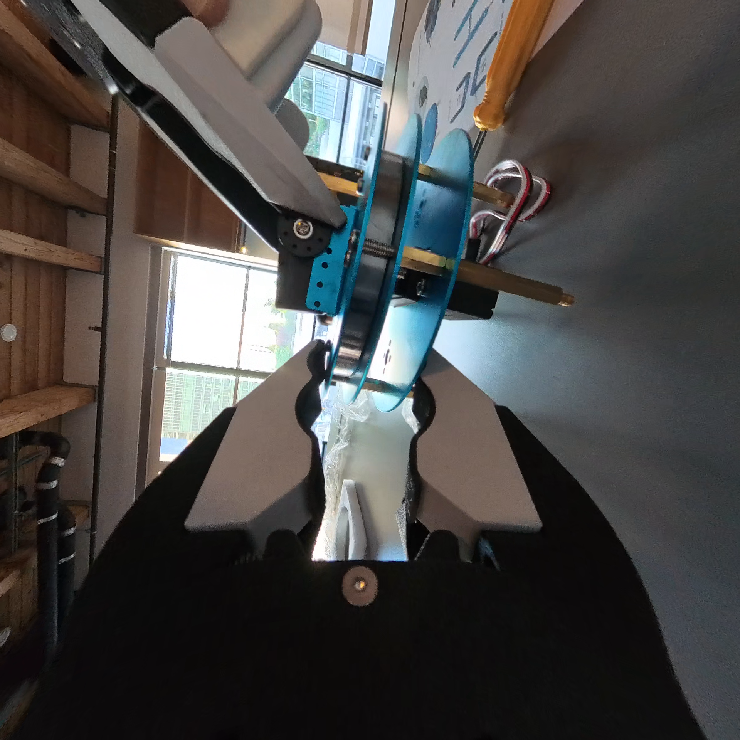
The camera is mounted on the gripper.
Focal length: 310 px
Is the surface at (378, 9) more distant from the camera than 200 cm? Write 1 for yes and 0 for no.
1
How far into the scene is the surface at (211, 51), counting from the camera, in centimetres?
Maybe 8.4 cm.
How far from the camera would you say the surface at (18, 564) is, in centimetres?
Approximately 236.4 cm.
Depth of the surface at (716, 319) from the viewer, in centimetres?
Roughly 6.9 cm.
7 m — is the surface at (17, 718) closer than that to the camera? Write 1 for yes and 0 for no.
1
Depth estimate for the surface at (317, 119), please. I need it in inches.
The depth is 130.4 in.
